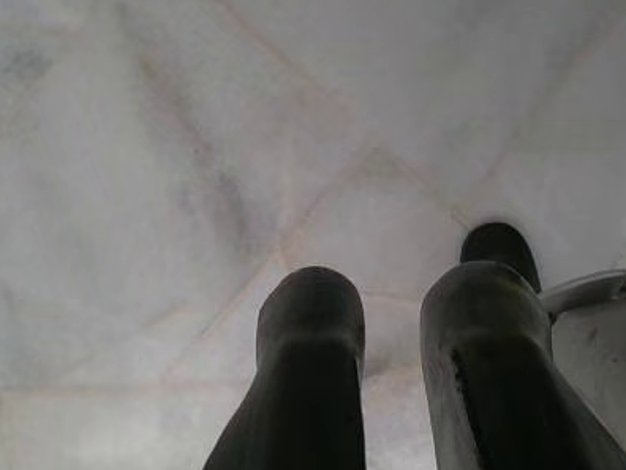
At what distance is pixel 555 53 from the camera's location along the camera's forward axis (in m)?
0.549

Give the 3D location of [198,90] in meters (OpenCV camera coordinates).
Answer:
(-0.104, -0.131, 0.603)

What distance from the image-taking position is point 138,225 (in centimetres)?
62.1

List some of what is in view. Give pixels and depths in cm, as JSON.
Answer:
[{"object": "white marble floor", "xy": [73, 209], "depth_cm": 63.2}]

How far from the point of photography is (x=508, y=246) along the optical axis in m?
0.545

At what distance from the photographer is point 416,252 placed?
0.575 metres

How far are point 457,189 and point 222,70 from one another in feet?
0.781

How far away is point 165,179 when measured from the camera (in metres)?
0.613

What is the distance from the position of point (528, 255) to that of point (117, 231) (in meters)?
0.381

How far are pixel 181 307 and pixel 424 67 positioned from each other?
0.314 metres

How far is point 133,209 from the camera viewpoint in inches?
24.44

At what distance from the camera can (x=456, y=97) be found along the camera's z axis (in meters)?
0.565

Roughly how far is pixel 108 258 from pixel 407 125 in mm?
309

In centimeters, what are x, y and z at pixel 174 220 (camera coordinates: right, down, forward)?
(-12.9, -1.3, 61.4)

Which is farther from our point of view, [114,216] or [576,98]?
[114,216]

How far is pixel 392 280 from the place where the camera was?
1.904ft

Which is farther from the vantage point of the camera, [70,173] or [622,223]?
[70,173]
